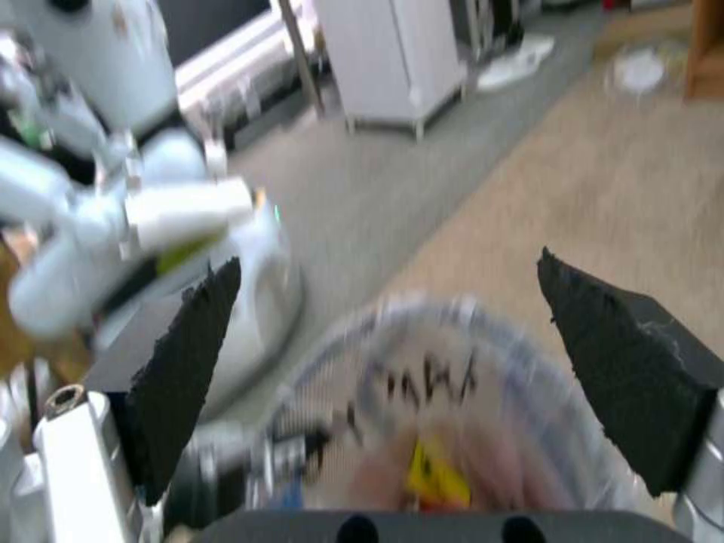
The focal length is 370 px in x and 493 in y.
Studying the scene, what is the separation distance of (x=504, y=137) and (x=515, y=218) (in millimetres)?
384

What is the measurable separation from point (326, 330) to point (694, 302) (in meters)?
0.778

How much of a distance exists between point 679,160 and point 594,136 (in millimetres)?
229

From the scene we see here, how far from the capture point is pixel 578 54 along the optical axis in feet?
4.836

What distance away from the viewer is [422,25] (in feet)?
4.695

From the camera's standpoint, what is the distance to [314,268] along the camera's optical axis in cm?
124.4

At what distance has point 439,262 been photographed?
0.982m

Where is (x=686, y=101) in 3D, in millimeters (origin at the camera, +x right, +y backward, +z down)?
(892, -1010, -348)

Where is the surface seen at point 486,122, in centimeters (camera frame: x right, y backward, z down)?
(47.4, -141.5, -42.7)

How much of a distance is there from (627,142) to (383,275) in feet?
2.366

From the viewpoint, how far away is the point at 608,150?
1.006 metres

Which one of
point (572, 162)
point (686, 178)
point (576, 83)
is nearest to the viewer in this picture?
point (686, 178)

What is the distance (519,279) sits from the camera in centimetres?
83.2

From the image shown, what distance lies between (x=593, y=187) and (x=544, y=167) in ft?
0.518

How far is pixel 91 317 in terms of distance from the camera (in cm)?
72.4

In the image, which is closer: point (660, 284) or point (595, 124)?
point (660, 284)

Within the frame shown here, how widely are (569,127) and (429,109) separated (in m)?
0.551

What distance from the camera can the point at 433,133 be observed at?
1566mm

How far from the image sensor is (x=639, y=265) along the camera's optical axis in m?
0.740

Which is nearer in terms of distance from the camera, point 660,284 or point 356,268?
point 660,284

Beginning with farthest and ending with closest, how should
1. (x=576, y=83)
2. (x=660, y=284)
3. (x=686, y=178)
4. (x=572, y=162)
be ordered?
(x=576, y=83) → (x=572, y=162) → (x=686, y=178) → (x=660, y=284)

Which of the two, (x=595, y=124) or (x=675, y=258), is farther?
(x=595, y=124)

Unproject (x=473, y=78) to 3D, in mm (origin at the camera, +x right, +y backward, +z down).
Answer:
(517, -1711, -673)
